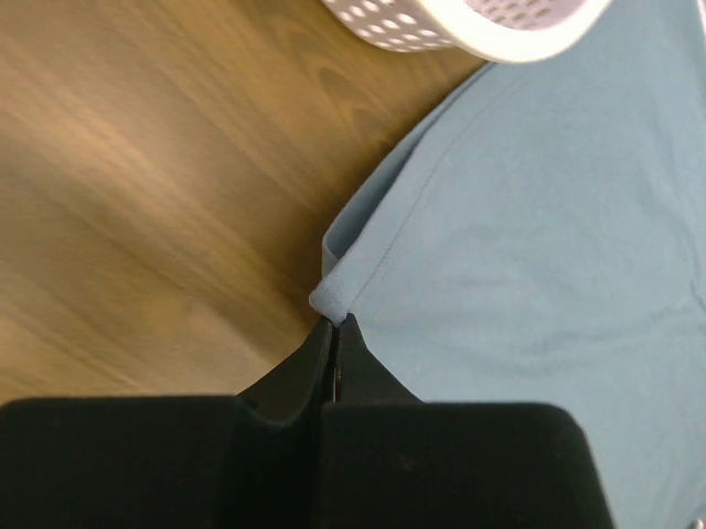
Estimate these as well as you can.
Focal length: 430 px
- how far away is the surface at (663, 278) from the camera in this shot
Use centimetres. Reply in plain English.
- Looks like 36.8 cm.
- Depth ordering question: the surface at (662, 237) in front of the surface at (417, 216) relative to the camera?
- No
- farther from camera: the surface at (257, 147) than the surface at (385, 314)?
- No
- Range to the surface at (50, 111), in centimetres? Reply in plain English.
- 16.3 cm, roughly.
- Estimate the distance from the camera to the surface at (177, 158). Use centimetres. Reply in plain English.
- About 18.7 cm.
